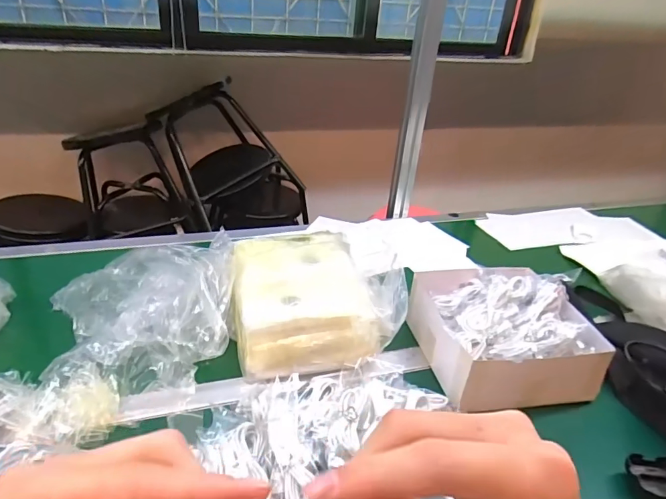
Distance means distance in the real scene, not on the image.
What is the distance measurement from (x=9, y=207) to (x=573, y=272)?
160.2 cm

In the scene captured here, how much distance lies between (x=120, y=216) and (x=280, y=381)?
67.17 inches

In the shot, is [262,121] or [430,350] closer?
[430,350]

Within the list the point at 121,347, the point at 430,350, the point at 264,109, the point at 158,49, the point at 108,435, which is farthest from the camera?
the point at 158,49

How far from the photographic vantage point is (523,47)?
2.008 metres

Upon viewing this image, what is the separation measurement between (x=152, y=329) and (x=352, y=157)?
83.8 cm

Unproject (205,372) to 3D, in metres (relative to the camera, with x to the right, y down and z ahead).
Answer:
(-0.183, 0.177, 0.634)

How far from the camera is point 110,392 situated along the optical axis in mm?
531

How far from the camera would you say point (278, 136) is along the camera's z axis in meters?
1.423

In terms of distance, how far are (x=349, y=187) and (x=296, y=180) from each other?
25.4 centimetres

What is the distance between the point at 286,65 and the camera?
1305mm

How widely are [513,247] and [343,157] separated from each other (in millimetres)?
535

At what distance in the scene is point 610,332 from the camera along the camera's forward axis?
0.791 meters

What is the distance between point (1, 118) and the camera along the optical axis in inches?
79.59

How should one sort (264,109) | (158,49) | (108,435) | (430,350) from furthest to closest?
(158,49), (264,109), (430,350), (108,435)

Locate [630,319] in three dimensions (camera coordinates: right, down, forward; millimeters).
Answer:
(518, 122, 809)

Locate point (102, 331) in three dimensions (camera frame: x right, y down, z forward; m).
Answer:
(-0.327, 0.116, 0.622)

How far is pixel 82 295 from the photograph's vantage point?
2.246ft

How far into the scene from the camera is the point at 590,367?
60.1 centimetres

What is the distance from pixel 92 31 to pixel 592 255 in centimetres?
168.6

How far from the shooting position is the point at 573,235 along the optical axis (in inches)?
43.27

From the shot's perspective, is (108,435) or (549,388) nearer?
(108,435)

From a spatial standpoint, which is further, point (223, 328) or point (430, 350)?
point (430, 350)
